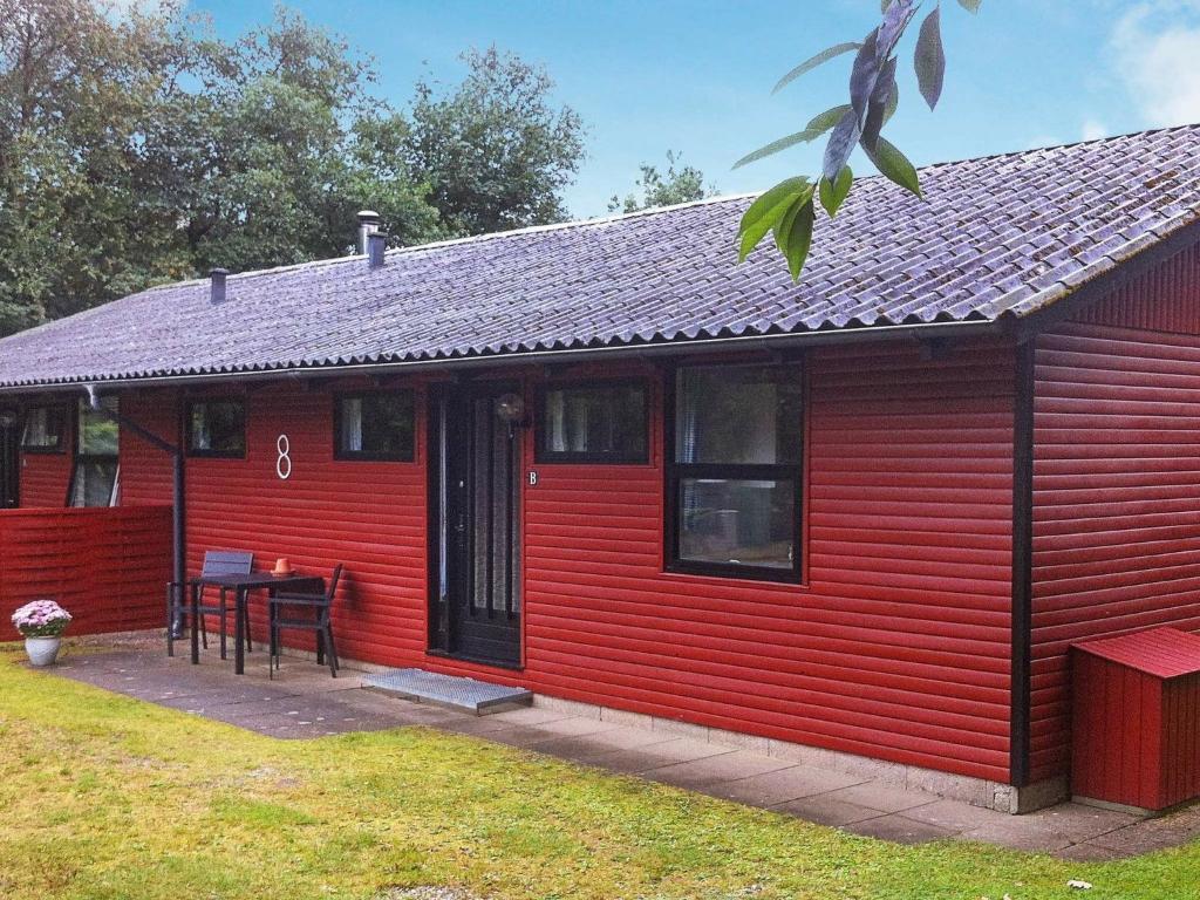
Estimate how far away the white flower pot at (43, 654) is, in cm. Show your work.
Edges: (24, 645), (61, 645)
True span ≈ 30.4 cm
Span in the image = 61 - 24 = 37 px
Focal length ≈ 1270 px
Depth = focal length · true span / span in the image = 1270 · 30.4 / 37 = 1043.5 cm
